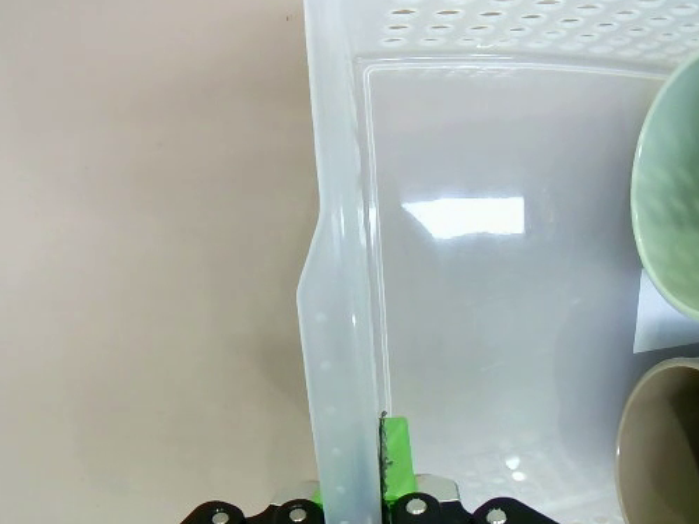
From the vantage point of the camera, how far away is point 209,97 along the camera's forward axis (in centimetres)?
18.3

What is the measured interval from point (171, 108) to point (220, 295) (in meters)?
0.078

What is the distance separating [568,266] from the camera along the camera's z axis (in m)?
0.190

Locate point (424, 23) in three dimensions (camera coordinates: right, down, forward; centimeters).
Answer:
(2.2, -7.0, 13.6)

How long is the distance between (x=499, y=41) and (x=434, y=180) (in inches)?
2.23

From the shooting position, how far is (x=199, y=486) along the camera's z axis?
0.222 m

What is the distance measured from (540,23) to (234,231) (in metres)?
0.133

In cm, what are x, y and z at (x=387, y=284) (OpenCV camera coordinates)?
(1.5, 0.8, 19.3)

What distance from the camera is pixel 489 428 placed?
0.206 metres

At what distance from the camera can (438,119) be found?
0.179 metres

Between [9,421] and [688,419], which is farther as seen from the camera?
[9,421]

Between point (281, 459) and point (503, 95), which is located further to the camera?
point (281, 459)

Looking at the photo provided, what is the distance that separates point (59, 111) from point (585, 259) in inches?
8.94

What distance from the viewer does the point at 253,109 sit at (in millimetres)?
183

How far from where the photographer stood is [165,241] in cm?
19.6

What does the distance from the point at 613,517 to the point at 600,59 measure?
8.56 inches

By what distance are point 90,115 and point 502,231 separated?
6.80 inches

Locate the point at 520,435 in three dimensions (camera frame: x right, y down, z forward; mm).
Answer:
(76, 76, 206)

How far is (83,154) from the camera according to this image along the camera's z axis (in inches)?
7.46

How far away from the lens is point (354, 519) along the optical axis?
0.101 m

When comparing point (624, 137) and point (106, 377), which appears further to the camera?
point (106, 377)
